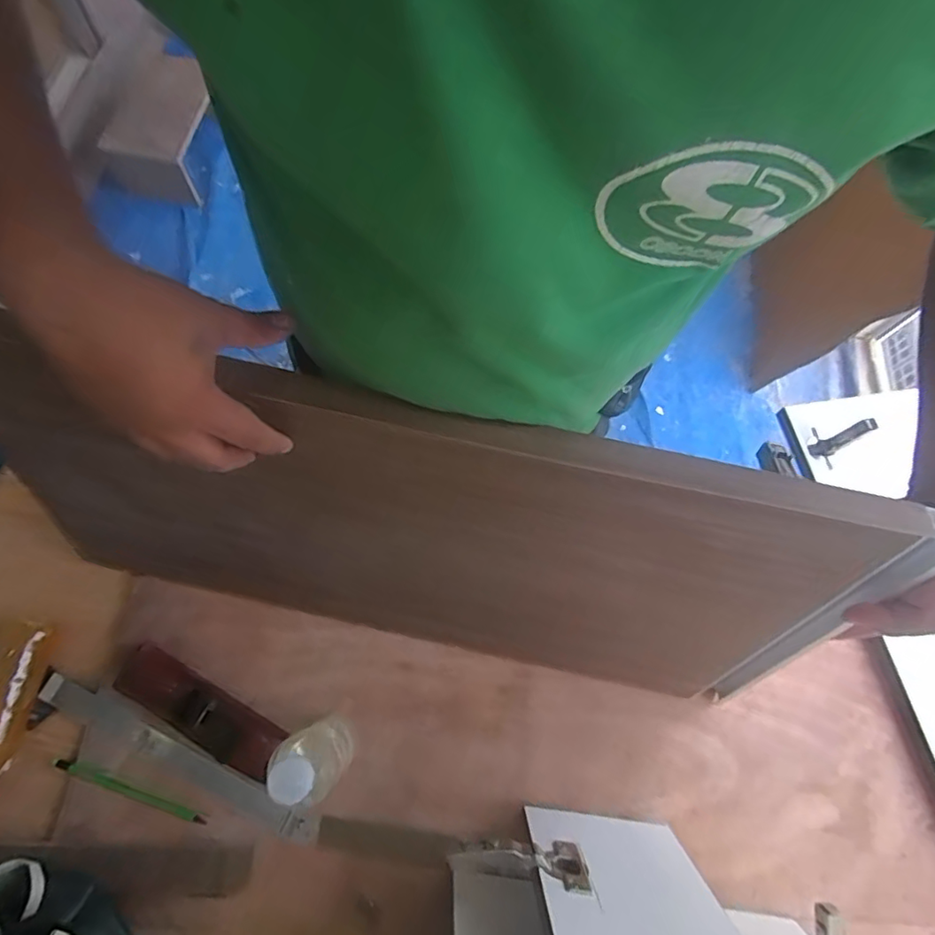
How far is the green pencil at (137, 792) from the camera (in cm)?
55.0
